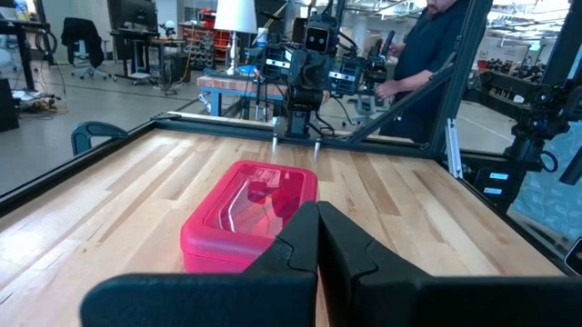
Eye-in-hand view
From where the picture was taken, the box seen at <253, 201> is about 39 centimeters away.
Aligning the TCP with the box seen at <253, 201> requires a shift to the left.
